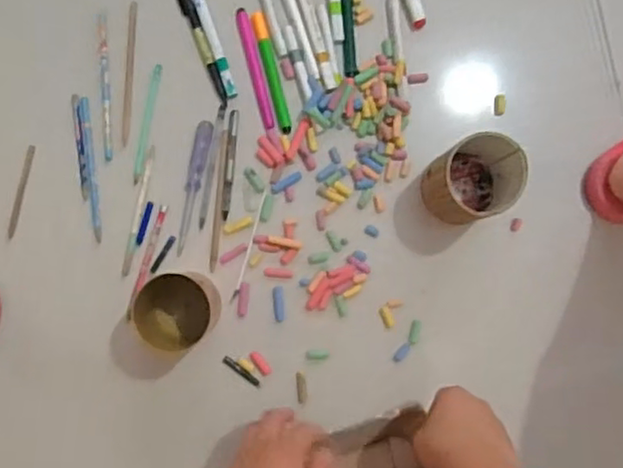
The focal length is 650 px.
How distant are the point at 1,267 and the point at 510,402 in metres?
0.581

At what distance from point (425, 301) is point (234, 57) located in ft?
1.127

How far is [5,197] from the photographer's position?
712 mm

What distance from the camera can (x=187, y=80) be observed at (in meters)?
0.720

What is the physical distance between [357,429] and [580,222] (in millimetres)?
326

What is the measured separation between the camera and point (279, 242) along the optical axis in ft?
2.350

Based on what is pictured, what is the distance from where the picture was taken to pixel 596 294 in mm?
741

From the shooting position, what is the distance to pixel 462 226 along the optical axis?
728 millimetres

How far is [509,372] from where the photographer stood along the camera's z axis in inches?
28.86

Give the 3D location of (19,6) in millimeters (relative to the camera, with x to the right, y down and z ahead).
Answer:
(-348, -271, 728)

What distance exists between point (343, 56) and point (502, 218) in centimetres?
24.8

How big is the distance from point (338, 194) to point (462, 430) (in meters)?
0.284

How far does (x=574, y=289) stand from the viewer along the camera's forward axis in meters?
0.741

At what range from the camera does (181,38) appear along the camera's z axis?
28.43 inches

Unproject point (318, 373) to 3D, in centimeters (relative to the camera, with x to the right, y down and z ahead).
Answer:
(0.7, 15.2, 71.8)

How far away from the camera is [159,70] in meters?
0.722

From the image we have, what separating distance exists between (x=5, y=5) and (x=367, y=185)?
1.570 feet

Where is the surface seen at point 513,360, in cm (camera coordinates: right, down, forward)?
(21.5, 13.5, 73.4)
